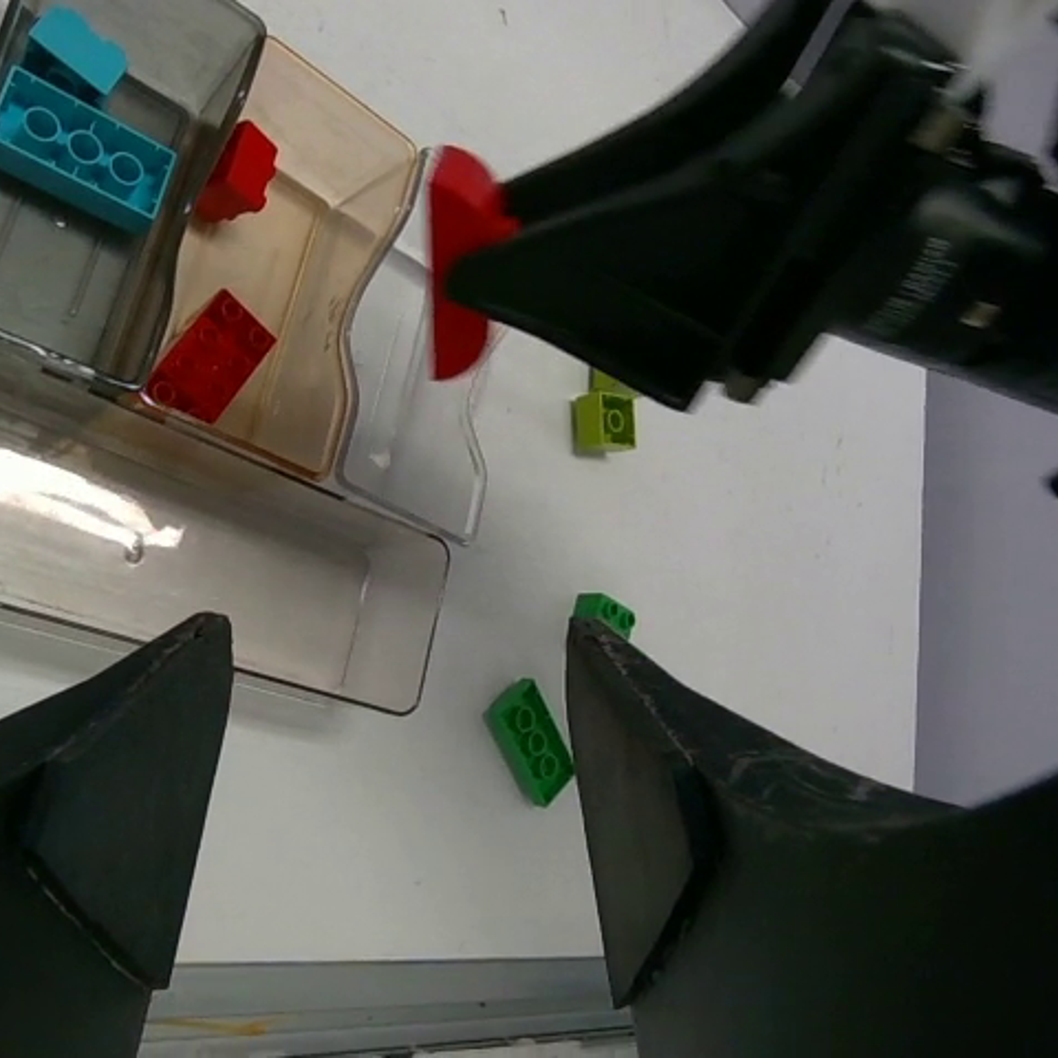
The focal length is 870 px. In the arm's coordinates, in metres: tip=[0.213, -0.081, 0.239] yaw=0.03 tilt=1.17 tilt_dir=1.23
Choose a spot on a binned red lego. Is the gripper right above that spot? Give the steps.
Binned red lego: pixel (206, 369)
Where the gripper would land: (19, 651)
Gap right in the picture: about 0.056 m
Gap up in the picture: about 0.115 m
Picture right, in the arm's axes = (cos(yaw), sin(yaw)) = (cos(0.03), sin(0.03)) = (1.000, 0.030)
Picture up, in the arm's axes = (-sin(yaw), cos(yaw)) = (-0.030, 1.000)
Move = gap right * picture right + gap up * picture up = 0.056 * (1.000, 0.030) + 0.115 * (-0.030, 1.000) = (0.053, 0.117) m
New position = tip + move = (0.213, -0.081) + (0.053, 0.117) = (0.266, 0.036) m
Distance to move = sqrt(0.053^2 + 0.117^2) = 0.128 m
Lined up (within 0.02 m)? 0.128 >= 0.02, so no
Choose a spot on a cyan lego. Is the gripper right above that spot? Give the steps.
Cyan lego: pixel (49, 137)
Where the gripper would land: (19, 651)
Gap right in the picture: about -0.012 m (measured parallel to the ground, though from here the point appears right of the landing spot)
Gap up in the picture: about 0.189 m
Picture right, in the arm's axes = (cos(yaw), sin(yaw)) = (cos(0.03), sin(0.03)) = (1.000, 0.030)
Picture up, in the arm's axes = (-sin(yaw), cos(yaw)) = (-0.030, 1.000)
Move = gap right * picture right + gap up * picture up = -0.012 * (1.000, 0.030) + 0.189 * (-0.030, 1.000) = (-0.018, 0.189) m
New position = tip + move = (0.213, -0.081) + (-0.018, 0.189) = (0.195, 0.108) m
Distance to move = sqrt((-0.018)^2 + 0.189^2) = 0.190 m
Lined up (within 0.02 m)? 0.190 >= 0.02, so no
